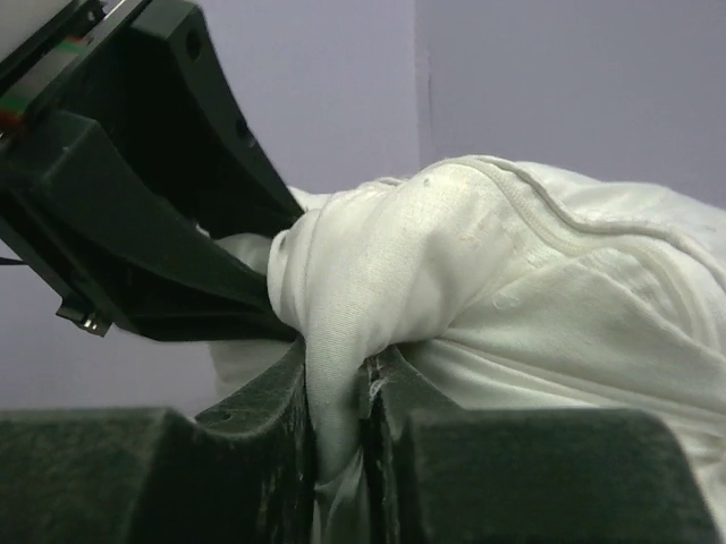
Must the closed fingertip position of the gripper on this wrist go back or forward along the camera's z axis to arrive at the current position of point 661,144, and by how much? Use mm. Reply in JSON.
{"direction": "forward", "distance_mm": 329}

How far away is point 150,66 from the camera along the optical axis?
4.93 inches

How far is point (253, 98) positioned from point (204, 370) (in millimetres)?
421

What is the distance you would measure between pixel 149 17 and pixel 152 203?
0.051 meters

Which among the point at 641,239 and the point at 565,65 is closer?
the point at 641,239

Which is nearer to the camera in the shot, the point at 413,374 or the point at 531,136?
the point at 413,374

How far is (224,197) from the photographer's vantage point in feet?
0.555

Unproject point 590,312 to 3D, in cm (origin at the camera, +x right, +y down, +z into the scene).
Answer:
(6.9, 1.2, 13.6)

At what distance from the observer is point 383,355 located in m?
0.114

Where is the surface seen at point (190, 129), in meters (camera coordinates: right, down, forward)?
(-0.056, -0.046, 0.142)

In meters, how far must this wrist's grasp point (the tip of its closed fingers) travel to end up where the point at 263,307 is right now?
0.030

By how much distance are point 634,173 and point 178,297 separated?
53.1 cm

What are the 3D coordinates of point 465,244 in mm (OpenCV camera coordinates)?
(30, -9, 132)

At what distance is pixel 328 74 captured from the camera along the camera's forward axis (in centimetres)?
64.1

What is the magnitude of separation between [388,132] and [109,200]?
663 millimetres

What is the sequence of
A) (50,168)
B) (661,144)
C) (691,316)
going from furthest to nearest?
(661,144) > (691,316) > (50,168)

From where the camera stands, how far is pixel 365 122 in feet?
2.305

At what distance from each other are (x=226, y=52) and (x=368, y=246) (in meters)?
0.545

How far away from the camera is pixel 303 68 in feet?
2.029

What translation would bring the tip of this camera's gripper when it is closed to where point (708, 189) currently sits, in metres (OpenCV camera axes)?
(0.361, -0.105, 0.305)

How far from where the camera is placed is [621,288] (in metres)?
0.132

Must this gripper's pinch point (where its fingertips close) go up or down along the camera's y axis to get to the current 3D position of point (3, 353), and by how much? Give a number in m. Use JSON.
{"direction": "down", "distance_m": 0.081}

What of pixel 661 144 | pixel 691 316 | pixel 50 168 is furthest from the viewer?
pixel 661 144

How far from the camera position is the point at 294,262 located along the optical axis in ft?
0.467

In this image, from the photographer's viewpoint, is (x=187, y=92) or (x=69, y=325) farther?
(x=69, y=325)

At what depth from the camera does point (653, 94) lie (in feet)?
1.541

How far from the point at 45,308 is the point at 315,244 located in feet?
1.887
